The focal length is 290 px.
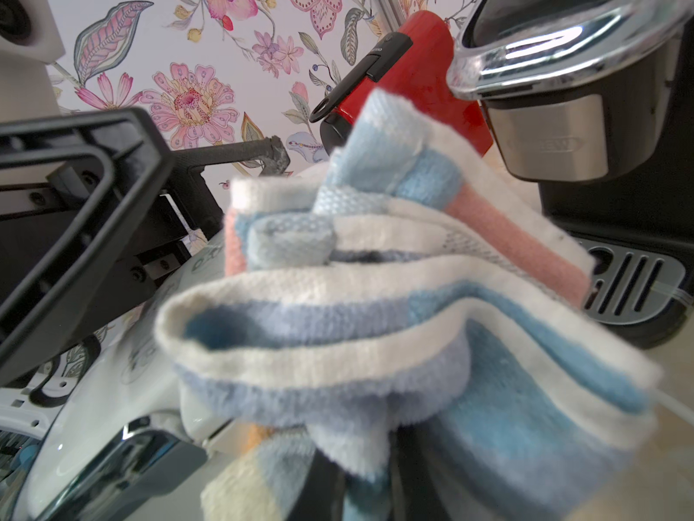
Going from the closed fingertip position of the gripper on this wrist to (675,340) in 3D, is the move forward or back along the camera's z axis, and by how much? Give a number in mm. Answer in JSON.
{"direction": "forward", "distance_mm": 104}

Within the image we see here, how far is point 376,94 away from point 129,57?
2.070ft

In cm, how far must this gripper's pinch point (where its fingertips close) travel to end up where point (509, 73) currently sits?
13.8

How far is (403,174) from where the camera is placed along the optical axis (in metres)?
0.070

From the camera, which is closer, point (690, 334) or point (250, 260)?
point (250, 260)

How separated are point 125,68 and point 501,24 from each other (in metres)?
0.606

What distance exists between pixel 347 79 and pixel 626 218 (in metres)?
0.313

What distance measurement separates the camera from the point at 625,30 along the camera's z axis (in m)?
0.085

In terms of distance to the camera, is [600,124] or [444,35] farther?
[444,35]

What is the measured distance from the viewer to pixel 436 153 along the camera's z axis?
70 mm

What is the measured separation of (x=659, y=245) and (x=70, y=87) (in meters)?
0.772

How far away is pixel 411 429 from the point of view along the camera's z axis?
7.3 cm

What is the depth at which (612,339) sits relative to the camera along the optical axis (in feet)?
0.218

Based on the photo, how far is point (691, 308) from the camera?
0.197m

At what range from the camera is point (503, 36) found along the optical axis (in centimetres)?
12.4

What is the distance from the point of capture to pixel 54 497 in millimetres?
112

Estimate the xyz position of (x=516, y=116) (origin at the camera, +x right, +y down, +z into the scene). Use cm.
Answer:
(8.4, -6.6, 13.7)

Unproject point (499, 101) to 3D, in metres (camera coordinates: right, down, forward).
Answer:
(0.075, -0.072, 0.135)

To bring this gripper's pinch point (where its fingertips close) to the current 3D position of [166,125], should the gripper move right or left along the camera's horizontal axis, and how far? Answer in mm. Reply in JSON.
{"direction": "left", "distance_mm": 336}

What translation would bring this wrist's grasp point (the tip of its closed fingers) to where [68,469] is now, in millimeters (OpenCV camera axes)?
(-106, 23, 17)

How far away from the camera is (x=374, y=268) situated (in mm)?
64

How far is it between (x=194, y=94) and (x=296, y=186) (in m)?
0.616

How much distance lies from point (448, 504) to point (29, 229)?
0.157 m

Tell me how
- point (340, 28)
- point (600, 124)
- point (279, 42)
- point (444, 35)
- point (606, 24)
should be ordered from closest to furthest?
point (606, 24), point (600, 124), point (444, 35), point (279, 42), point (340, 28)

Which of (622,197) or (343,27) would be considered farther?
(343,27)

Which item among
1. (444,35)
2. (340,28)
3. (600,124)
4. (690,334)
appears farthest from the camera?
(340,28)

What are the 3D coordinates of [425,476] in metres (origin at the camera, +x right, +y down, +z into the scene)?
(0.017, 0.044, 0.064)
